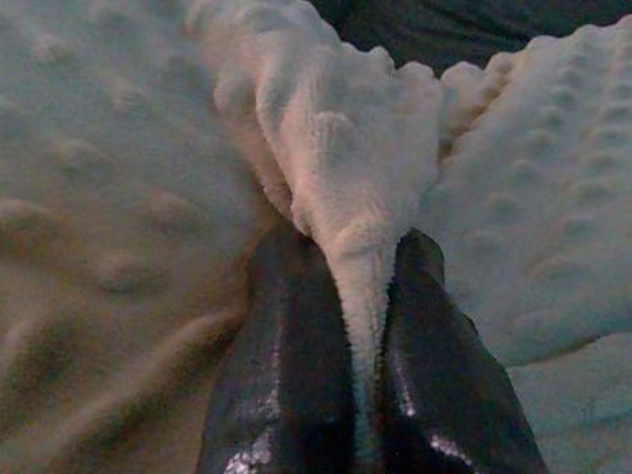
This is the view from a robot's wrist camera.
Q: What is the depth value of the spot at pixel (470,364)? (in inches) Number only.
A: 2.5
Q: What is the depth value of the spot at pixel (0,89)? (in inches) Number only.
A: 3.7
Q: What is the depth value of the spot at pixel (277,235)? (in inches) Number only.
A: 3.4
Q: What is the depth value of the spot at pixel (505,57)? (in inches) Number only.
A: 7.4
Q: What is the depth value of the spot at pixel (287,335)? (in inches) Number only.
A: 2.5
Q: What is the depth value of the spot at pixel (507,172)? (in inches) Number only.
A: 5.2
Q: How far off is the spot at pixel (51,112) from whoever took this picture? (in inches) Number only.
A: 3.8
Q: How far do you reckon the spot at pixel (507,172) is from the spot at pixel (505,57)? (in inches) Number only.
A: 3.0
